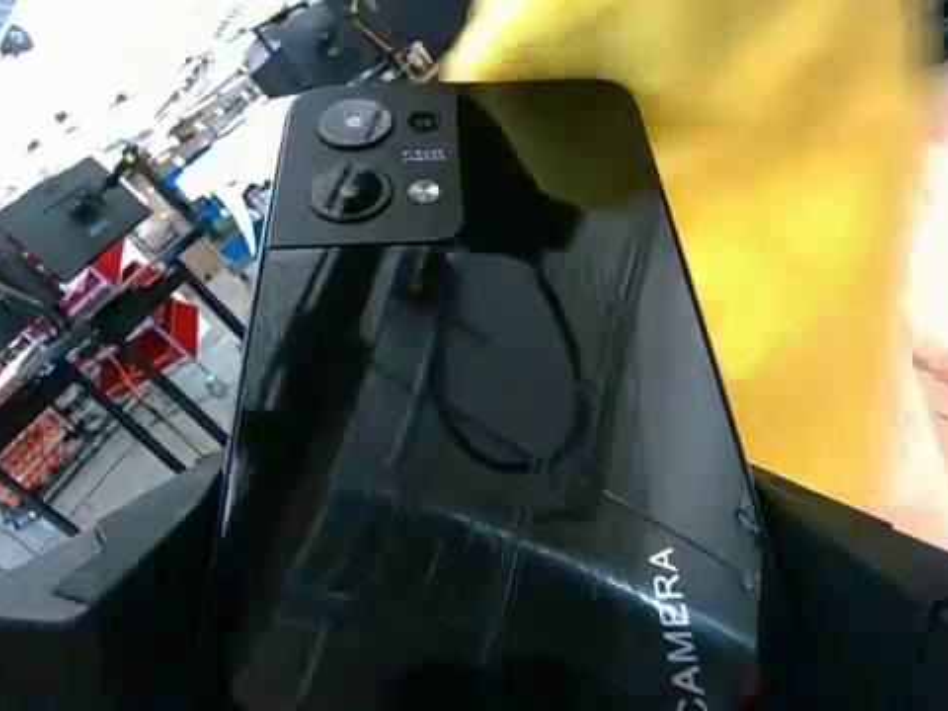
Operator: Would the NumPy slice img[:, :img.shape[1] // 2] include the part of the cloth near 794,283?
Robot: no
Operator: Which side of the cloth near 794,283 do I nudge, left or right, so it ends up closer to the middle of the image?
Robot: right
